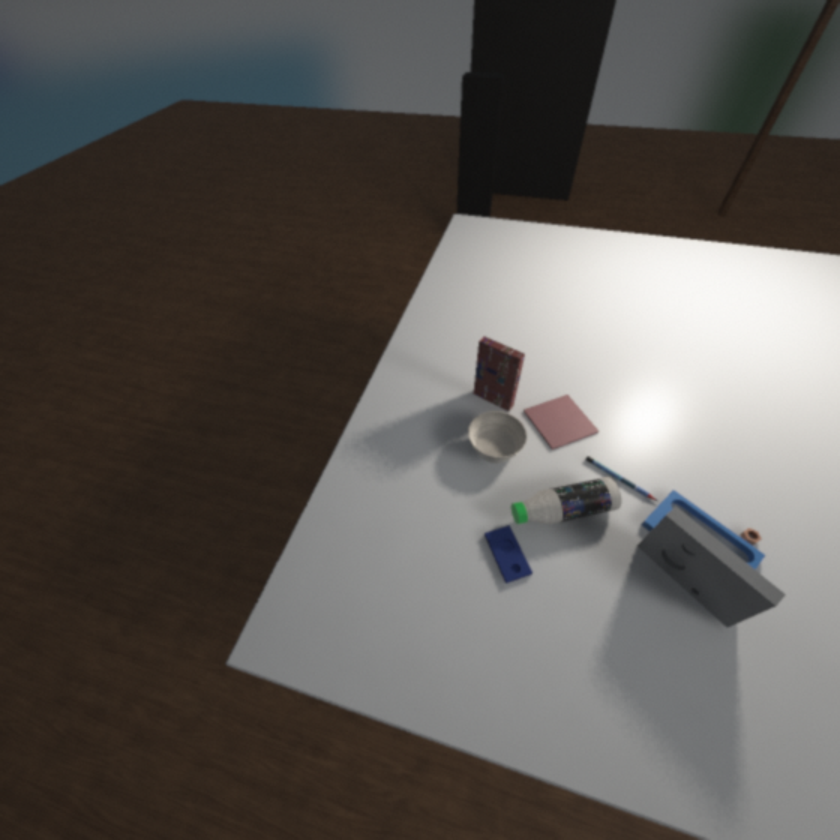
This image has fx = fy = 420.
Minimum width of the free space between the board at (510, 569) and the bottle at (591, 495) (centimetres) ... 0.9
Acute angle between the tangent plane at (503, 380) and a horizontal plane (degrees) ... 90
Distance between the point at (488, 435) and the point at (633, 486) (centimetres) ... 23.3
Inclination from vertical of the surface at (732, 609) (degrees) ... 0
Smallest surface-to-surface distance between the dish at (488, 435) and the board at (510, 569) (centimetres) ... 10.0
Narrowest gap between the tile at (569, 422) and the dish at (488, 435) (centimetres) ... 4.5
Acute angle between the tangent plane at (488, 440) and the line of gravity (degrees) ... 89
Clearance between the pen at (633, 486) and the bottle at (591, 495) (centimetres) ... 3.2
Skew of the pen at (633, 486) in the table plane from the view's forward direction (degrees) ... 45
